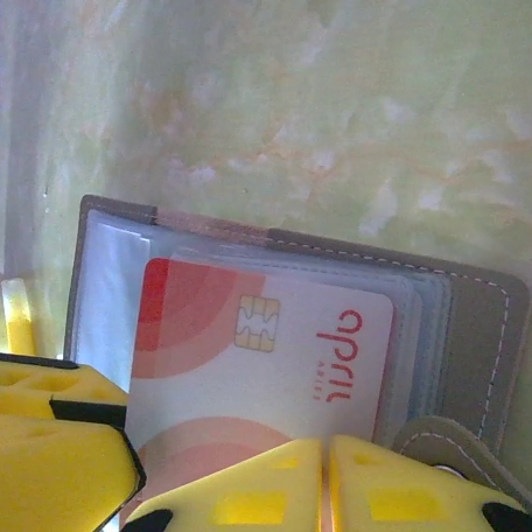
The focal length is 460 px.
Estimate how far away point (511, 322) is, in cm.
8.6
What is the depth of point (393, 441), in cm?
9.4
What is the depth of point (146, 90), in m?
0.199
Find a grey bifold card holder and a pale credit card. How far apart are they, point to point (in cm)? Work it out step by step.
Grey bifold card holder: pixel (461, 314), depth ≈ 9.1 cm
Pale credit card: pixel (253, 361), depth ≈ 9.8 cm
Difference across the image ≈ 4.4 cm
Depth difference = 9.8 - 9.1 = 0.7 cm
Straight-line distance = √(difference across the image² + depth difference²) = √(4.4² + 0.7²) = 4.5 cm
